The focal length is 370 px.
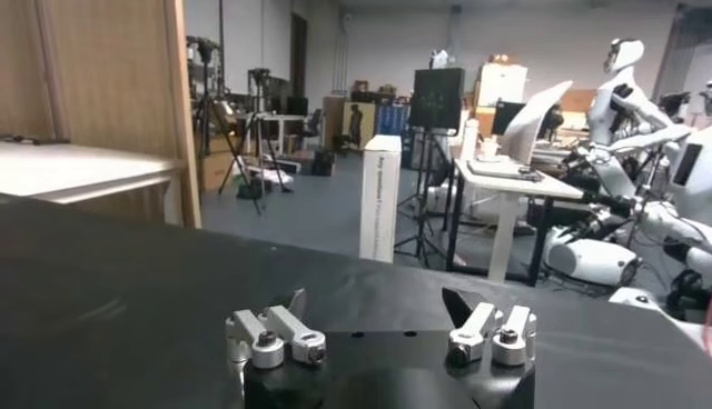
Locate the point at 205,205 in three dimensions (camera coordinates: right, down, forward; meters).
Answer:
(-1.438, -0.050, 3.459)

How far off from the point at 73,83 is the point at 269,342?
1.894 m

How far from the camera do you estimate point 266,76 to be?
383.7 centimetres

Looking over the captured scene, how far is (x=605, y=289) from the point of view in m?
2.360

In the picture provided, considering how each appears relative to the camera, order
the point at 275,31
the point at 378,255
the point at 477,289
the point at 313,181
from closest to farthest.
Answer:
the point at 477,289 < the point at 378,255 < the point at 313,181 < the point at 275,31

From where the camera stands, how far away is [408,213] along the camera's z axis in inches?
146.57

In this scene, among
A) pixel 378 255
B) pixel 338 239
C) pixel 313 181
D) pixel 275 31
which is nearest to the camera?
pixel 378 255

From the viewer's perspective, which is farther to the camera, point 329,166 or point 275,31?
point 275,31

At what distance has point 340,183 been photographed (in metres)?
4.737

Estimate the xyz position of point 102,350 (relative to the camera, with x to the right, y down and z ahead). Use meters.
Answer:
(-0.222, 0.123, 0.317)

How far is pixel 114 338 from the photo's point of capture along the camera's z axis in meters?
0.332

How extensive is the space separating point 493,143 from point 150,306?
1.626 meters

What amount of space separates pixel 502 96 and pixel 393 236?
6.444m

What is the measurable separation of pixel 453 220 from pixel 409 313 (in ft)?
5.836

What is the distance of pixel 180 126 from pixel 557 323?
125.9cm

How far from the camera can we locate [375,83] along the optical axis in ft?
23.035

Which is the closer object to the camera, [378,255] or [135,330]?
[135,330]

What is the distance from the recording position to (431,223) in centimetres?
334.7

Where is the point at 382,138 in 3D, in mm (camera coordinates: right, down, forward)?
(105, -304, 1550)

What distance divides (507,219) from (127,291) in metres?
1.230

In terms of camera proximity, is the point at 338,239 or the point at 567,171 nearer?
the point at 567,171

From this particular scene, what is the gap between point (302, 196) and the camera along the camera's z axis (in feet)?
13.076

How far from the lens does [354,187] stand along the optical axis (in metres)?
4.589
